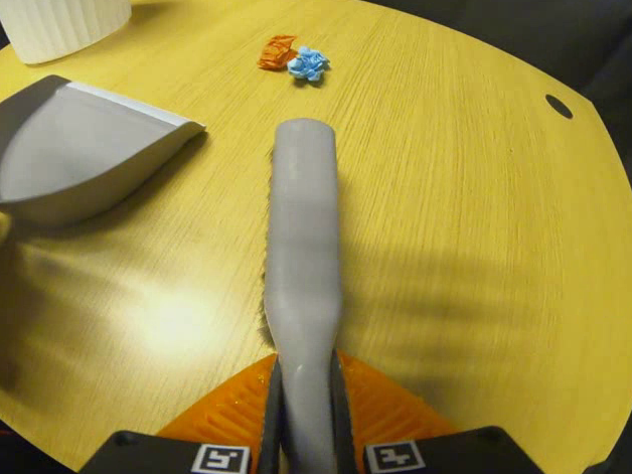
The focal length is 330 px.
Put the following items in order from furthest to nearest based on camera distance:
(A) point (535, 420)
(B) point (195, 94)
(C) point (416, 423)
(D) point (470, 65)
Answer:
(D) point (470, 65), (B) point (195, 94), (A) point (535, 420), (C) point (416, 423)

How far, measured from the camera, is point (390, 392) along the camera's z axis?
10.7 centimetres

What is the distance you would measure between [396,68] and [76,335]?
400mm

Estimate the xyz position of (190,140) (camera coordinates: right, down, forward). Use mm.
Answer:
(-95, -85, 232)

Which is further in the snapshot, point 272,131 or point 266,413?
point 272,131

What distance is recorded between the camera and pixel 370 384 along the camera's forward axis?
11.4 cm

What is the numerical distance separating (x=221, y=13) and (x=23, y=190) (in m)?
0.36

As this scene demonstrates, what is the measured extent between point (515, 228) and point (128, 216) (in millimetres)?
296

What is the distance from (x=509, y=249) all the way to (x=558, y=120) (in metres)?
0.30

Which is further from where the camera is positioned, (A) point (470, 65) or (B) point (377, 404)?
(A) point (470, 65)

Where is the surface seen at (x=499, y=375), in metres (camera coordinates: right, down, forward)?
(0.129, 0.106, 0.185)

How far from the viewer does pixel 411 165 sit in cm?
25.2

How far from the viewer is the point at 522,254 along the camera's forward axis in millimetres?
233

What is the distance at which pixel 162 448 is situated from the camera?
0.209 feet

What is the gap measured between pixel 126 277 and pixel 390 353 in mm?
169

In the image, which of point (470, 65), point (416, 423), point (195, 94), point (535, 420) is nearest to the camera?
point (416, 423)

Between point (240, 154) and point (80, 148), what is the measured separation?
0.460 ft

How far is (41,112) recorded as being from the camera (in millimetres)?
223

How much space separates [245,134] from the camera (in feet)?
0.79

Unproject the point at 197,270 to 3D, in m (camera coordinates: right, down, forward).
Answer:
(-0.070, 0.022, 0.188)

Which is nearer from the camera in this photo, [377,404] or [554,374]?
[377,404]

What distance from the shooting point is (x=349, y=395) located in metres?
0.11

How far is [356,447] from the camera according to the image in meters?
0.08
